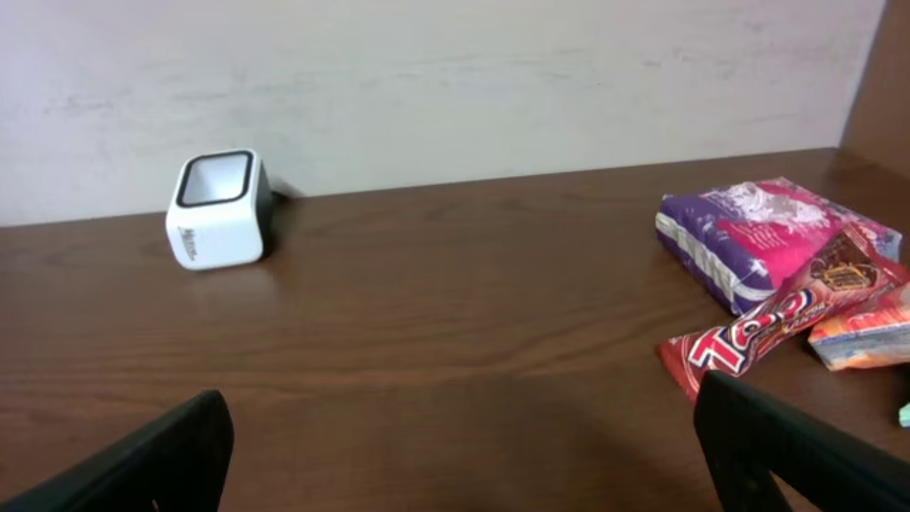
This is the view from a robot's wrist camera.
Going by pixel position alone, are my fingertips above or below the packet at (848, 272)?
The fingertips appear below the packet at (848, 272) in the picture.
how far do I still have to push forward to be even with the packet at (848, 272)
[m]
0.199 meters in the pointing direction.
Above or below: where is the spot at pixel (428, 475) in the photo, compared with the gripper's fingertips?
The spot at pixel (428, 475) appears below the gripper's fingertips in the photo.
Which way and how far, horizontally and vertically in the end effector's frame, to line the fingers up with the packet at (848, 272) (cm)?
Go 26.0 centimeters to the right and 6.5 centimeters down.
